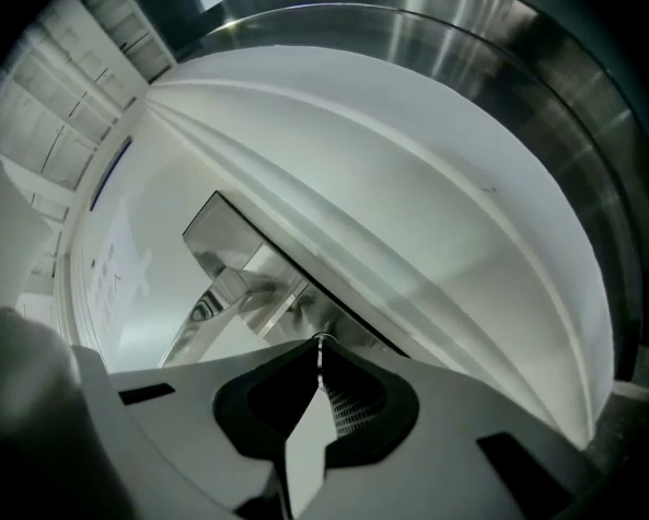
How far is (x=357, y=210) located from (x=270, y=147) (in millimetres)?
99

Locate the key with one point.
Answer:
(321, 355)

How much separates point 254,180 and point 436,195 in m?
0.145

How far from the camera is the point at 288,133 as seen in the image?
12.1 cm

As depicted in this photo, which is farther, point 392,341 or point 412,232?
point 392,341

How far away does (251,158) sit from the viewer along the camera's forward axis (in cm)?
13.3

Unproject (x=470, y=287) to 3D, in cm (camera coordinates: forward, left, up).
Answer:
(9.1, -10.0, -1.9)

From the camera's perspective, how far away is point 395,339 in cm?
12.3

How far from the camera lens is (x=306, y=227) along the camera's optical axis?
4.72 inches

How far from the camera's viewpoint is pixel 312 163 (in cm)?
11.7

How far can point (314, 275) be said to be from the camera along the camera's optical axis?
0.469 ft

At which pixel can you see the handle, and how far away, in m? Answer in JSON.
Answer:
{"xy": [227, 291], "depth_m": 0.084}

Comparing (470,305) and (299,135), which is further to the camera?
(299,135)

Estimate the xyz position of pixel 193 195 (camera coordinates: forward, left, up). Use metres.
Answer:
(0.174, 0.172, 0.085)

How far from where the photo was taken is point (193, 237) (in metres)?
0.160

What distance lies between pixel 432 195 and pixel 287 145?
121 millimetres

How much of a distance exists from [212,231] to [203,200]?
54 millimetres

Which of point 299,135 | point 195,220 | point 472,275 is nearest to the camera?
point 472,275

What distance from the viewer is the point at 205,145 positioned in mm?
150
